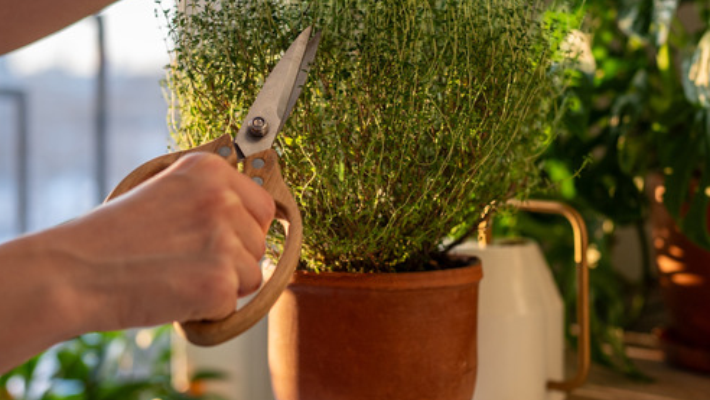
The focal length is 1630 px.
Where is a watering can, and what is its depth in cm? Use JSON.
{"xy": [527, 321], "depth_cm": 121.7}
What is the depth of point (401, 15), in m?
0.994
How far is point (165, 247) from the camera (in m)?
0.828
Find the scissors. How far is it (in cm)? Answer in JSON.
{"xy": [261, 175], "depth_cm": 92.2}
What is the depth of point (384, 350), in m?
1.019
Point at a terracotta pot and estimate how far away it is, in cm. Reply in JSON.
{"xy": [375, 351], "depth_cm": 101.8}
